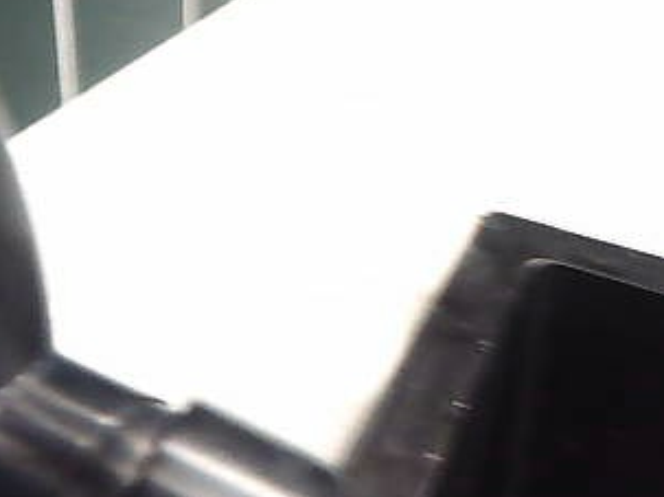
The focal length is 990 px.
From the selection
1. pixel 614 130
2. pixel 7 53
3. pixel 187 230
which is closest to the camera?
pixel 7 53

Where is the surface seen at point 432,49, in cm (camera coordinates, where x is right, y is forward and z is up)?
(5.3, 51.6, 10.5)

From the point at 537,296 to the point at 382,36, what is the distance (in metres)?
0.221

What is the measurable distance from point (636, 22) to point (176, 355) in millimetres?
381

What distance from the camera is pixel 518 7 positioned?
575 mm

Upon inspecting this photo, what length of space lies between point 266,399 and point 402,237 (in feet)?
0.327

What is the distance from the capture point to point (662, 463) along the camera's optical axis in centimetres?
38.3

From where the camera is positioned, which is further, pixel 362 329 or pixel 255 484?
pixel 362 329

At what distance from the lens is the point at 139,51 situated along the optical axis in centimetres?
34.8

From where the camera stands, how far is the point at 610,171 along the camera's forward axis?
42.2 cm

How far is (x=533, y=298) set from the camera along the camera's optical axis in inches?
13.69

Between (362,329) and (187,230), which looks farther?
(187,230)

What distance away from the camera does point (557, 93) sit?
0.483 metres

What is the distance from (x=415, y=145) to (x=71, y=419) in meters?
0.291

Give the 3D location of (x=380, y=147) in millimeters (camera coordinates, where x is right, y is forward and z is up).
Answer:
(21, 423, 43)

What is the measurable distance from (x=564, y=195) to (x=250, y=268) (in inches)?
5.40

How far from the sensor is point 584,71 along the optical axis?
0.506 metres

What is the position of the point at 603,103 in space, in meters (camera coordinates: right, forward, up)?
(0.131, 0.475, 0.070)

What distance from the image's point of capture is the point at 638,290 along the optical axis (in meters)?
0.353

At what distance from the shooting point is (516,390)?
35.7 centimetres

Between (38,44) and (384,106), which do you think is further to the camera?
(384,106)

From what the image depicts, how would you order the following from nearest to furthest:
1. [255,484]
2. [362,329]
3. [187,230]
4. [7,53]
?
[255,484] < [7,53] < [362,329] < [187,230]

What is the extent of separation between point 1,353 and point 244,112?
0.952 feet
